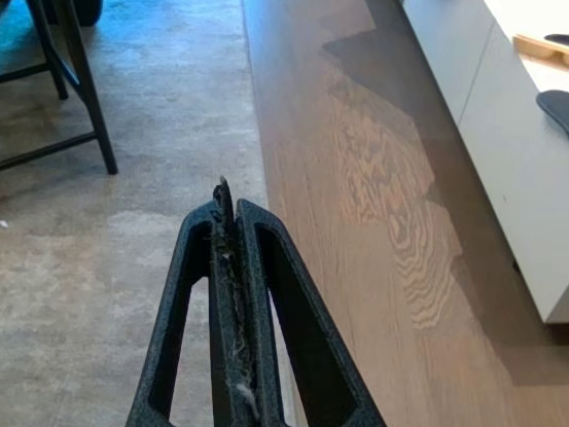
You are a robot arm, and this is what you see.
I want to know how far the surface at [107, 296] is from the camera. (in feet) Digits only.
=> 5
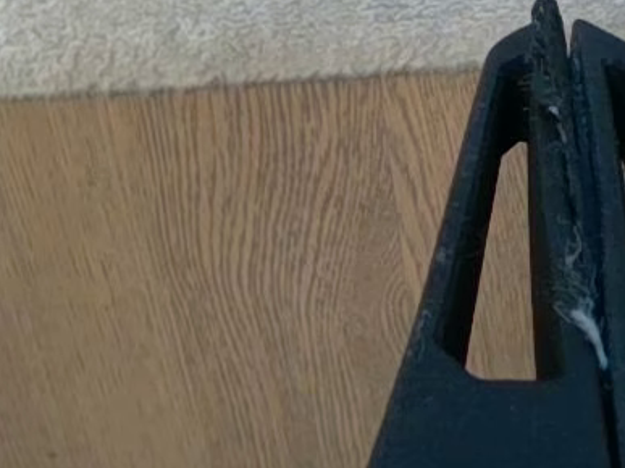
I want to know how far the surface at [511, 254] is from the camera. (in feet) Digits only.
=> 2
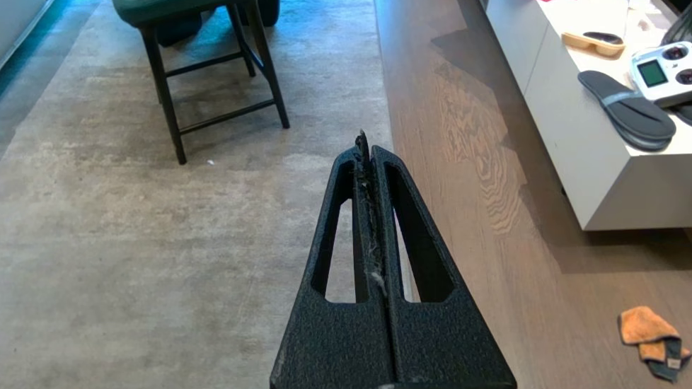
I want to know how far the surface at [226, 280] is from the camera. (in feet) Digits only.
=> 4
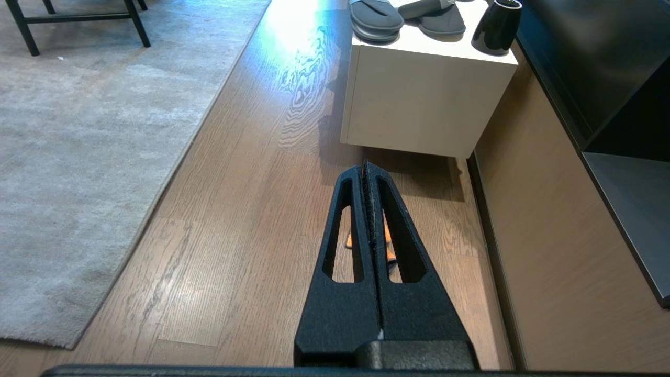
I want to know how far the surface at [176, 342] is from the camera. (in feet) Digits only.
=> 2
